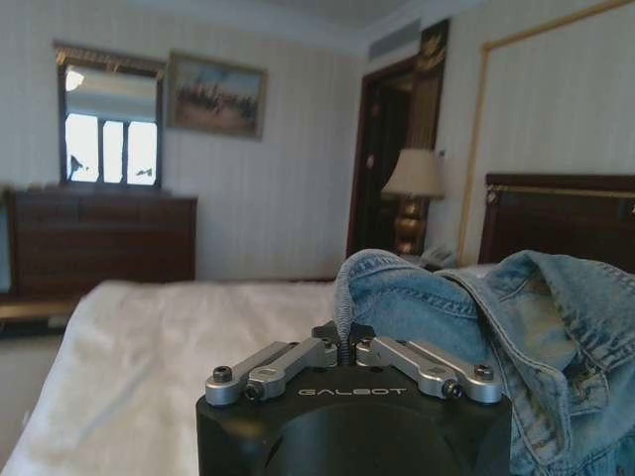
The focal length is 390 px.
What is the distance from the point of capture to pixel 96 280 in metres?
2.730

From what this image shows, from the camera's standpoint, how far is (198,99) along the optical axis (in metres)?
3.277

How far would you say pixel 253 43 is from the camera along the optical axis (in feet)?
11.160

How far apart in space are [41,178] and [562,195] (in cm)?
344.5

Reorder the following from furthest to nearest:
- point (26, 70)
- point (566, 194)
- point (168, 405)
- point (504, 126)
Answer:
point (26, 70) → point (504, 126) → point (566, 194) → point (168, 405)

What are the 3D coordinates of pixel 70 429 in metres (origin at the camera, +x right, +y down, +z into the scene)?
(-0.412, 0.313, 0.647)

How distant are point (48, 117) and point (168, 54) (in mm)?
1020

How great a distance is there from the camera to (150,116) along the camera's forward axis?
312.5 centimetres

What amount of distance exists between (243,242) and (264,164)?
755 millimetres

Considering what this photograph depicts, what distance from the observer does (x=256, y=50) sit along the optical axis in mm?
3424

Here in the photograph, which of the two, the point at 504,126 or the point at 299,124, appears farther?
the point at 299,124

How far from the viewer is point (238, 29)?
333.0cm

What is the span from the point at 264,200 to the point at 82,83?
1.677 meters

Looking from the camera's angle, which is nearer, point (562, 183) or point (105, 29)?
point (562, 183)

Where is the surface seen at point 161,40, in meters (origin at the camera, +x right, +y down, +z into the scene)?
(-1.250, -1.612, 3.097)

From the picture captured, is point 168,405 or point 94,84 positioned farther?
point 94,84

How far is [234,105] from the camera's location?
3414 millimetres

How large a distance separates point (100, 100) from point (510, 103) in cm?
288.2

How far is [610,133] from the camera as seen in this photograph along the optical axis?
5.942 ft

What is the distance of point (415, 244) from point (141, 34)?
2653 mm

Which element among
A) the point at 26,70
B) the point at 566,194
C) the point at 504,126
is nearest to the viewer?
the point at 566,194

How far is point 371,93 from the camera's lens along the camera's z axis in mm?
3816

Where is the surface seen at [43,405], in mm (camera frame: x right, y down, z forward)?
(-512, 303, 723)
